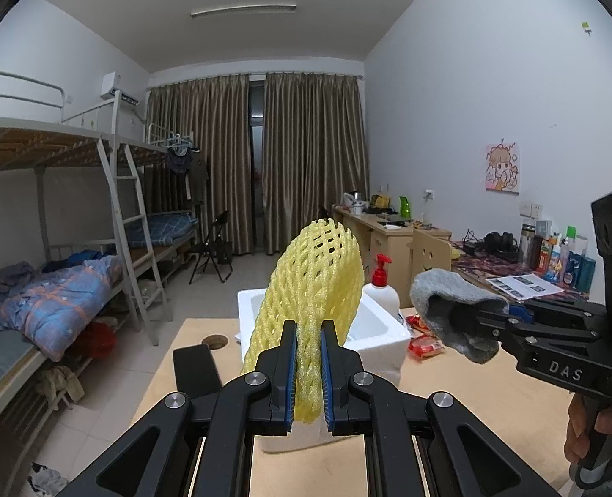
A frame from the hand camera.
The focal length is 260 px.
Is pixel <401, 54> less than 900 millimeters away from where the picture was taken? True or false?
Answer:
false
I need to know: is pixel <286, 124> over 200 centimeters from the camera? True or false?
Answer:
true
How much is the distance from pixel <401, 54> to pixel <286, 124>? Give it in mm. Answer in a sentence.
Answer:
As the crow flies, pixel <401, 54> to pixel <286, 124> is 1835 millimeters.
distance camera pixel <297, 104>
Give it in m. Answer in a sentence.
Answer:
From where the picture was taken, pixel <297, 104> is about 3.307 meters away.
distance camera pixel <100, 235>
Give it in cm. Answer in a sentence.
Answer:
Pixel <100, 235> is at a depth of 229.7 centimeters.
